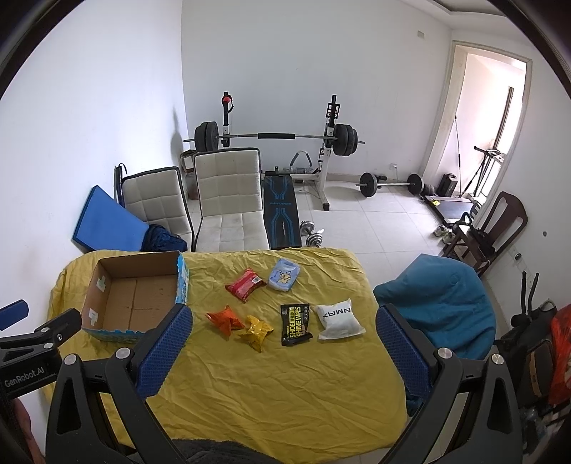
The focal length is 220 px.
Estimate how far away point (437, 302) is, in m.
0.613
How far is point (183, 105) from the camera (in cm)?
173.4
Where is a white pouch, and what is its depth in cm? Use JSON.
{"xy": [339, 323], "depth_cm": 53.5}
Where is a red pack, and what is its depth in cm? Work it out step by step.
Position in the image: (250, 281)
Edge pixels: (234, 295), (257, 275)
Size in pixels = sqrt((257 - 234)^2 + (295 - 275)^2) = 30 px
Actual size: about 9.3 cm
Depth = focal length * actual size / size in pixels = 220 * 9.3 / 30 = 68.2 cm
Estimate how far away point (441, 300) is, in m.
0.603
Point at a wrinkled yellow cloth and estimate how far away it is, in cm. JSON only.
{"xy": [316, 400], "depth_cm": 43.1}
